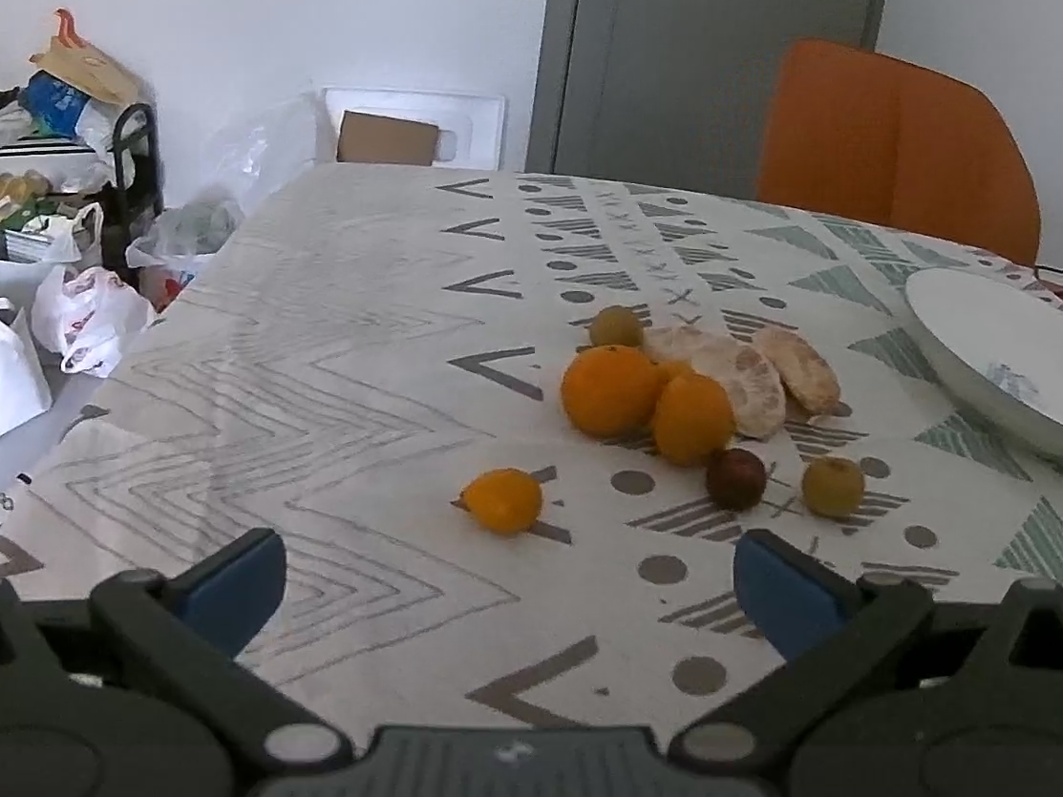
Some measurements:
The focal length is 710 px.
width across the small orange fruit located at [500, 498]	25 millimeters
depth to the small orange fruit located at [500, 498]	248 millimeters
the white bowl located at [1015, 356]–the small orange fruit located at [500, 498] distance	397 millimeters
